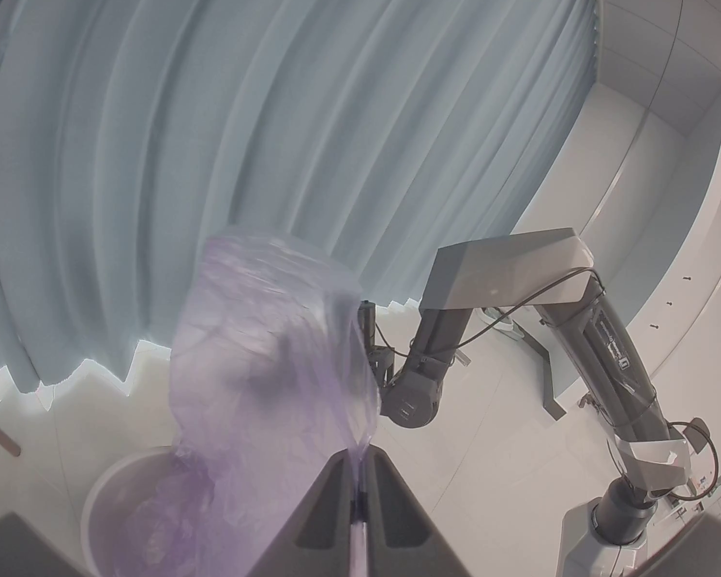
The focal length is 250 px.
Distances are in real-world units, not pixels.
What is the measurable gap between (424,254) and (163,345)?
3.729 feet

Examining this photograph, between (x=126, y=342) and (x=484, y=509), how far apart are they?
108.1 cm

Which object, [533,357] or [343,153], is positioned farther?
[533,357]

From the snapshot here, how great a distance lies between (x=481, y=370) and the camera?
4.148 feet

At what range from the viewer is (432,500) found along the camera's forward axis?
523 millimetres

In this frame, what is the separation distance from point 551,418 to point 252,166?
1.86 meters

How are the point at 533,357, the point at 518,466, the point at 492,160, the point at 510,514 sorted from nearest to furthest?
the point at 510,514 → the point at 518,466 → the point at 492,160 → the point at 533,357

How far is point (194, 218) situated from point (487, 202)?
145.2 cm

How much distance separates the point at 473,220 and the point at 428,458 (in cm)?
125.9

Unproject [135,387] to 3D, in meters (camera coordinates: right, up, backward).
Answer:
(-0.543, -0.223, -0.439)

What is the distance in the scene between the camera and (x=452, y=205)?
3.635 ft

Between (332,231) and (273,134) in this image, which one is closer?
(273,134)

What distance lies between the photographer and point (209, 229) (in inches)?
18.09

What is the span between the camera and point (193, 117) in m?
0.33

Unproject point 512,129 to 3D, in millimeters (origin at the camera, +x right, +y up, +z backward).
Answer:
(735, 792, -1015)

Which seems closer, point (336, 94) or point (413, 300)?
point (336, 94)

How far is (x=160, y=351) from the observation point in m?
0.55

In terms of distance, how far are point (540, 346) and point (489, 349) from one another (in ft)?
3.10

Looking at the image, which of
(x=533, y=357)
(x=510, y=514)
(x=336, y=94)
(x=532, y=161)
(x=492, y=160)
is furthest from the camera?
(x=533, y=357)

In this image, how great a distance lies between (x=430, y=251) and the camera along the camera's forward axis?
1.26 metres

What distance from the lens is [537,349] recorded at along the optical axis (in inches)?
80.14

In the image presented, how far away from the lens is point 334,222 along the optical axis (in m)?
0.69

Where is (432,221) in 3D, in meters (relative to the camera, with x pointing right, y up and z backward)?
(0.315, 0.299, -1.079)
